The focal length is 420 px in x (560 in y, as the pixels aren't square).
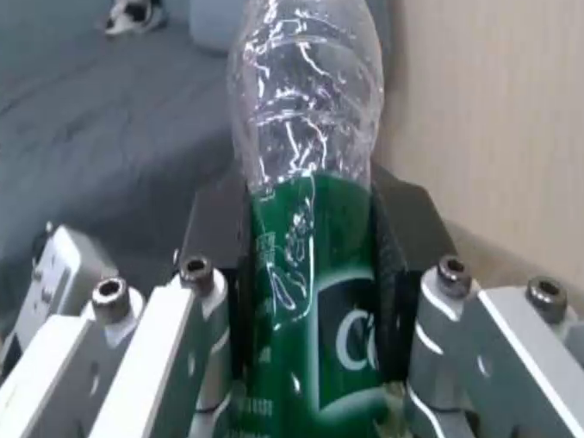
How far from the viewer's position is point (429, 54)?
2.657 feet

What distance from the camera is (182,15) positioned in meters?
1.435

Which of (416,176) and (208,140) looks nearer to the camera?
(208,140)

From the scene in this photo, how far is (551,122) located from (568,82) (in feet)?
0.189

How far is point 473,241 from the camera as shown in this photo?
2.960ft

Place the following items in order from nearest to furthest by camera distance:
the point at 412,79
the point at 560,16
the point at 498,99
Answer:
the point at 560,16, the point at 498,99, the point at 412,79

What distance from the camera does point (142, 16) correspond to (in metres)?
1.498

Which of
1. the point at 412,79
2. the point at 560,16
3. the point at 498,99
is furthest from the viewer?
the point at 412,79

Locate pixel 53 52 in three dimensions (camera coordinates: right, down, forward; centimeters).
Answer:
(-85.9, -45.0, 143.0)

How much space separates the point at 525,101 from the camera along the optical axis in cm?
70.4

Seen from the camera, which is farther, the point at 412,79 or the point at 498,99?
the point at 412,79

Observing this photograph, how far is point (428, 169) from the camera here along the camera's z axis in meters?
0.931

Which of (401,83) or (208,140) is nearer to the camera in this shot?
(208,140)

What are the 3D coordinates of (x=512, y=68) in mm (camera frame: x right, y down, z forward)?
(361, -186, 699)

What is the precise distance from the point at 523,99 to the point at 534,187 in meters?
0.124

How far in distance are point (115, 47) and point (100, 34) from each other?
0.298 m

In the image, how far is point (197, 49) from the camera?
113.6 centimetres

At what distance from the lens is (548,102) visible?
676 millimetres

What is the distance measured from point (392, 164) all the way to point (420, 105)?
0.156 m

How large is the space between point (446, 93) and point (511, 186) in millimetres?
174

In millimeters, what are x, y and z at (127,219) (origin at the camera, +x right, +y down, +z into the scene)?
(-266, 1, 661)

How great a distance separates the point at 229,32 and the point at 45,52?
94.6cm

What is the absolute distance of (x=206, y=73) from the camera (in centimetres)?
97.4
